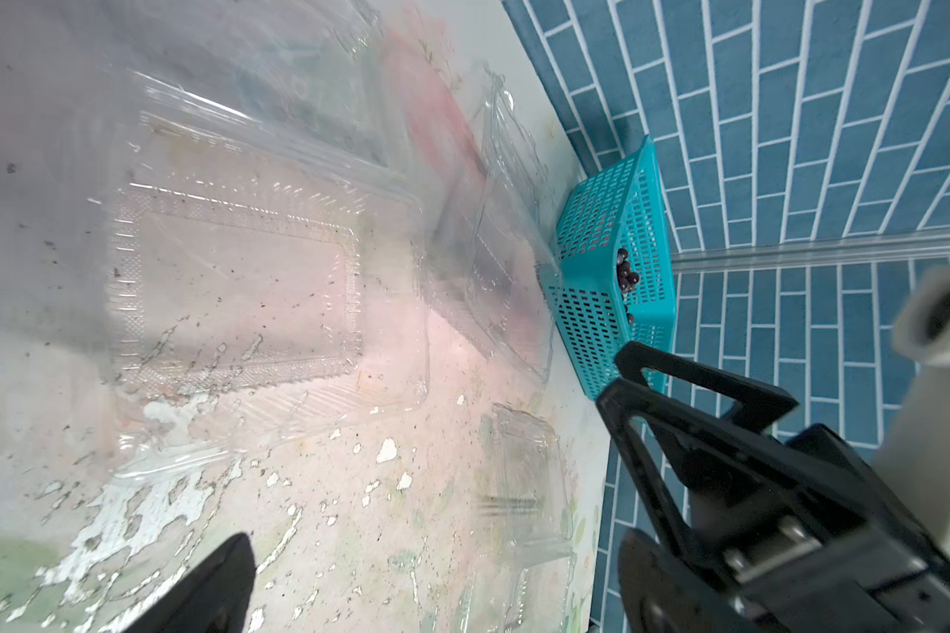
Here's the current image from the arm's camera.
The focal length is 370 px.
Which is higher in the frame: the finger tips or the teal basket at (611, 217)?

The teal basket at (611, 217) is higher in the frame.

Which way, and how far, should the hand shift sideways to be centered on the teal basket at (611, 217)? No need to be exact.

For the teal basket at (611, 217): 21 cm to the right.

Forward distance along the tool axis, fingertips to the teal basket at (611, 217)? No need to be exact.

39 cm in the pointing direction.

